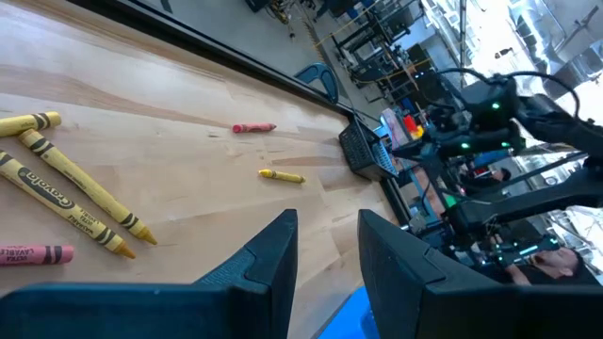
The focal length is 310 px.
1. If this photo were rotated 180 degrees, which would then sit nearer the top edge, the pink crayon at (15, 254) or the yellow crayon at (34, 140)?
the pink crayon
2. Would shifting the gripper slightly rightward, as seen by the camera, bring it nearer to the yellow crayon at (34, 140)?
no
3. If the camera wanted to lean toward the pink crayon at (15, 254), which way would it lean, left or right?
left
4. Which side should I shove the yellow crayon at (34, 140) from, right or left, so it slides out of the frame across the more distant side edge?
left
